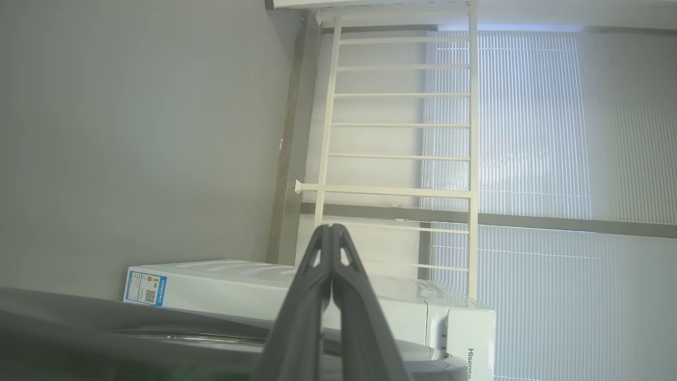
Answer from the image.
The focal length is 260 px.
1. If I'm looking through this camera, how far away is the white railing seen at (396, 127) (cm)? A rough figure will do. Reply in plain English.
The depth of the white railing seen at (396, 127) is 115 centimetres.
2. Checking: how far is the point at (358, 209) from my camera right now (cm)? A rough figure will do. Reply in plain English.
From the viewpoint of this photo, the point at (358, 209) is 111 centimetres away.
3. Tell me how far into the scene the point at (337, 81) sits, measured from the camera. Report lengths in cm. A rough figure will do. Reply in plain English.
Seen from the camera, the point at (337, 81) lies at a depth of 123 centimetres.
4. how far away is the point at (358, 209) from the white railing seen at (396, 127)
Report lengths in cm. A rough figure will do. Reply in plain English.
Measured point to point, the white railing seen at (396, 127) and the point at (358, 209) are 40 centimetres apart.
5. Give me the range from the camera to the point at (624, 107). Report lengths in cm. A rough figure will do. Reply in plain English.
The depth of the point at (624, 107) is 107 centimetres.
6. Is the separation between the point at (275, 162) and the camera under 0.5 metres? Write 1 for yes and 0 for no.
0
